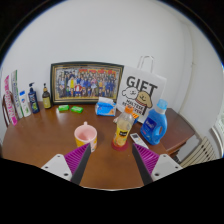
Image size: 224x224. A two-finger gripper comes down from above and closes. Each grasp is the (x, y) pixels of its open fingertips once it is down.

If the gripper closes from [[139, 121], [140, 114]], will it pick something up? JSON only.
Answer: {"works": false, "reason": "misses"}

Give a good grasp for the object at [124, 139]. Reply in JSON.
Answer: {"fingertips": [[119, 113], [135, 114]]}

